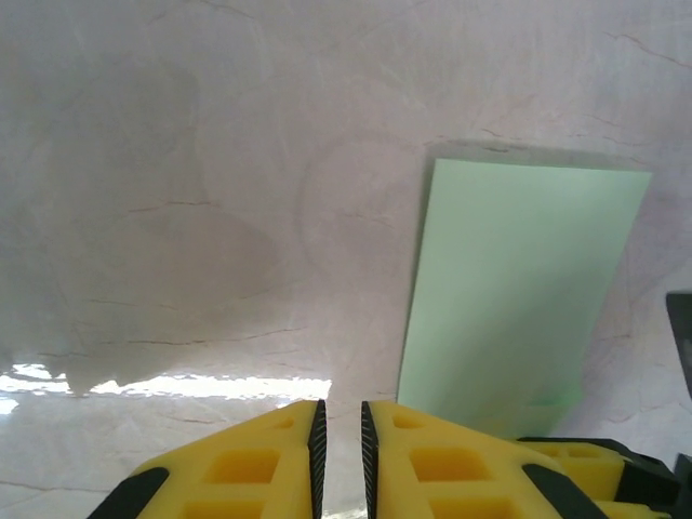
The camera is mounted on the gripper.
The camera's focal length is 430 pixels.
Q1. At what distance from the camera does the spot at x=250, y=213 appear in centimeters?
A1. Approximately 10.2 cm.

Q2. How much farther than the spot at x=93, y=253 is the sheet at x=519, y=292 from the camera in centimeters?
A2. Approximately 6.2 cm.

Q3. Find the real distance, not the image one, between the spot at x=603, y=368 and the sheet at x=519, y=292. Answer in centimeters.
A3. Approximately 7.9 cm.

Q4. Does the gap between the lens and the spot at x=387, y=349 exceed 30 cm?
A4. No.

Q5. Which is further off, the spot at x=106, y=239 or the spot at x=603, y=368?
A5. The spot at x=603, y=368.

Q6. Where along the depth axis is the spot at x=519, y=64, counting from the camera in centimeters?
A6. Approximately 12.4 cm.

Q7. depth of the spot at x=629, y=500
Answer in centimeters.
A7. Approximately 13.8 cm.

